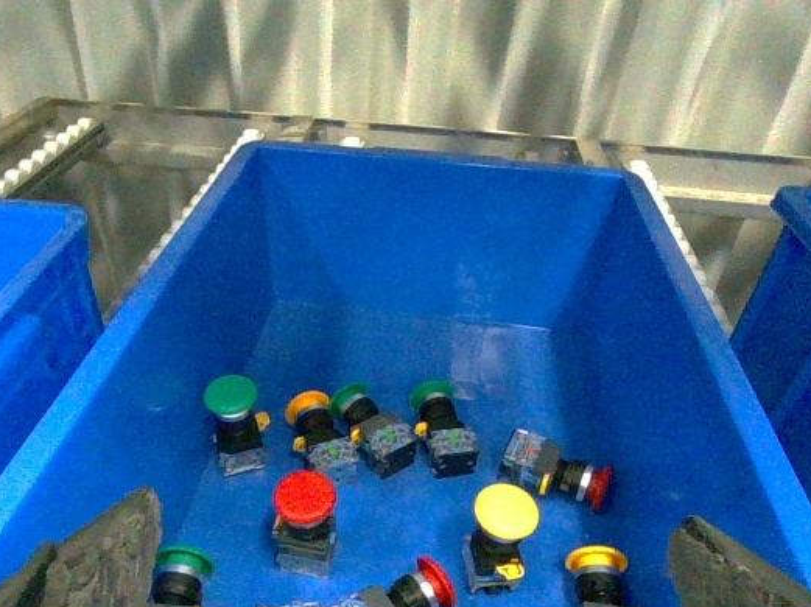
**Which horizontal direction does the red button at column 304, row 494 take toward the yellow button at column 508, row 514 in this image, right or left?**
right

**With a forward move of 10 cm, do the fingertips end up beyond where they'd be level with the yellow button at column 508, row 514? Return a boolean.**
false

